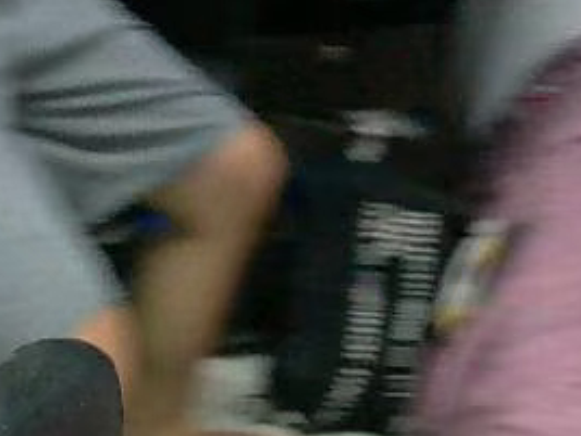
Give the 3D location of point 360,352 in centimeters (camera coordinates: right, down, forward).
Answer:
(9.6, 18.1, 118.0)

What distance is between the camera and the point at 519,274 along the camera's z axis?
0.88 meters

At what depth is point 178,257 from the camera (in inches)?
37.28

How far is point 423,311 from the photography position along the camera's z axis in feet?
3.87

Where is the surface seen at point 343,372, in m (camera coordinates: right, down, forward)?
(0.072, 0.208, 1.181)

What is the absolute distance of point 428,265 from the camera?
1176 millimetres

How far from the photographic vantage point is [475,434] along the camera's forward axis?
68.5cm

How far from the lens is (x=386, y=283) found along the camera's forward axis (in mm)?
1178

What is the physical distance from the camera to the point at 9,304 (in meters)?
0.61

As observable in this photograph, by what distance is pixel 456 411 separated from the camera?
0.74 metres

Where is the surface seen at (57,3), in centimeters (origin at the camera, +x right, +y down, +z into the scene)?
(-21.8, -19.9, 88.4)

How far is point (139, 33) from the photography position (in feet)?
3.04
